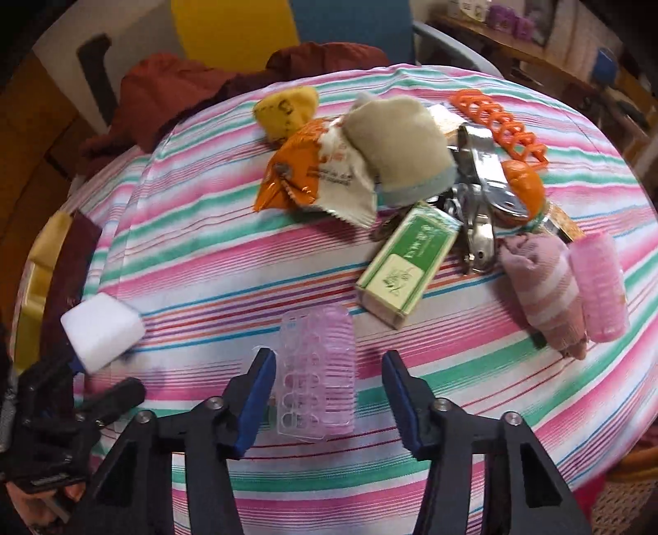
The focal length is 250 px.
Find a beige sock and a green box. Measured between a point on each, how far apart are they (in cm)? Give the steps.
Beige sock: at (399, 152), depth ≈ 12.8 cm
Green box: at (407, 264), depth ≈ 12.8 cm
Offset in the image plane ≈ 6.6 cm
Depth offset = 12.8 - 12.8 = 0.0 cm
Straight-line distance = sqrt(offset in the image plane^2 + depth offset^2) = sqrt(6.6^2 + 0.0^2) = 6.6 cm
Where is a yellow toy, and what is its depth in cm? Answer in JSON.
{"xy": [287, 109], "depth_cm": 18.3}
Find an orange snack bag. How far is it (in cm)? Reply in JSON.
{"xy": [304, 173], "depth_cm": 14.6}
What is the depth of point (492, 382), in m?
0.121
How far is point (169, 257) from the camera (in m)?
0.190
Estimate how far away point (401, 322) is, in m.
0.125
